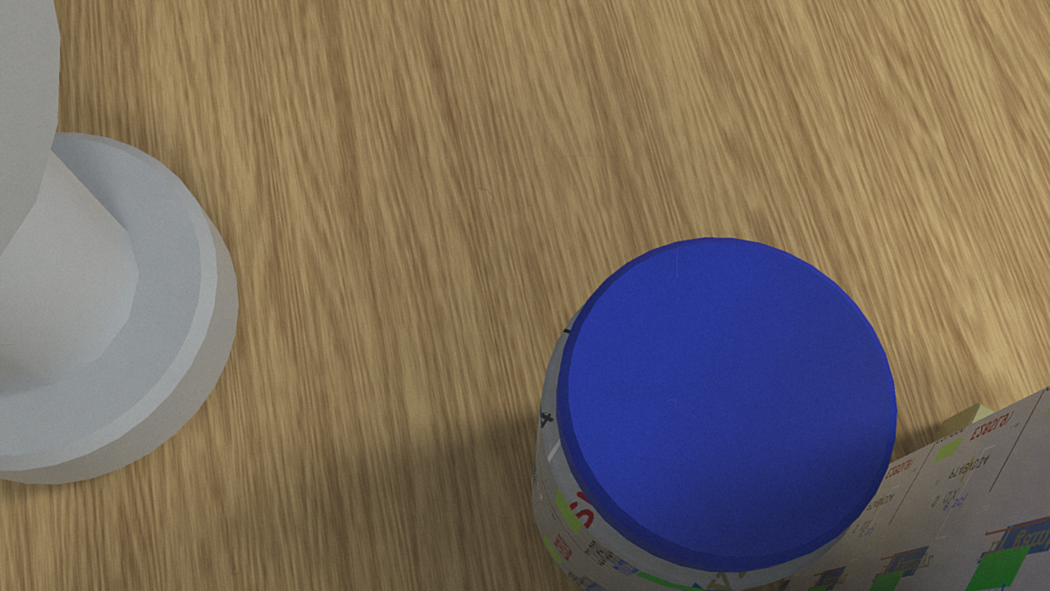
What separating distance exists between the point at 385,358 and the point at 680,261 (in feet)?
0.545

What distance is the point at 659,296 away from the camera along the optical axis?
20.8 cm

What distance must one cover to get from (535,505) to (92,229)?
6.12 inches

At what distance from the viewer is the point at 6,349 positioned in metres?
0.279

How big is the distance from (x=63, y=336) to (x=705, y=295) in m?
0.193

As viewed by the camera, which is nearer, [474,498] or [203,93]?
[474,498]

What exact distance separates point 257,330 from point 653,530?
0.673ft

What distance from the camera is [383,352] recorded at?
35.3 cm

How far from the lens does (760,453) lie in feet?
0.648

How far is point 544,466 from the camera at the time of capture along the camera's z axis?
9.11 inches

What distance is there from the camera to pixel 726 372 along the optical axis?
0.203 metres

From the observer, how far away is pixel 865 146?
0.382 meters

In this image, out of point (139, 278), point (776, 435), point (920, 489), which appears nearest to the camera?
point (776, 435)

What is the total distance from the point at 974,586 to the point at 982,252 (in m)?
0.223

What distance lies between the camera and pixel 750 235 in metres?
0.370

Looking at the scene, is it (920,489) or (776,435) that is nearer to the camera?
(776,435)

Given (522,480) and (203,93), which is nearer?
(522,480)

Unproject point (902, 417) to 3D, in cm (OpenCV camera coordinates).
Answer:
(13.2, 4.2, 34.7)

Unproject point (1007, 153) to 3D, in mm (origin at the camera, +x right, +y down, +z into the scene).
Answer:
(185, -54, 382)

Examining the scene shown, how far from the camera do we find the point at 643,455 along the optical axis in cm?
19.7

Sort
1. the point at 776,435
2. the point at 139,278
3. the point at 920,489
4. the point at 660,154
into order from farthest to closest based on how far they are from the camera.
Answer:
1. the point at 660,154
2. the point at 139,278
3. the point at 920,489
4. the point at 776,435

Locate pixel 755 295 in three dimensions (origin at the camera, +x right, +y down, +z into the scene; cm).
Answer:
(4.8, 0.0, 20.9)

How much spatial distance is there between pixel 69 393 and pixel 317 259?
0.096m
